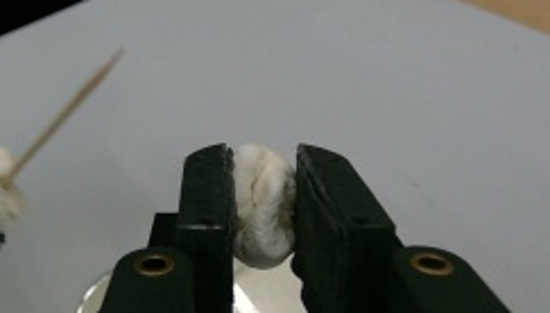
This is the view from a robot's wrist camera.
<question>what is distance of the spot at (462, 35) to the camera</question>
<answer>Estimated at 387 millimeters.</answer>
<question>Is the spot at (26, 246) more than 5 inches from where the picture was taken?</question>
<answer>yes</answer>
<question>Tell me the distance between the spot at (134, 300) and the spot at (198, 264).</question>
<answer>Looks like 16 millimeters.</answer>
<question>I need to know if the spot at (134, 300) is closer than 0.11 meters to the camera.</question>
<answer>yes</answer>
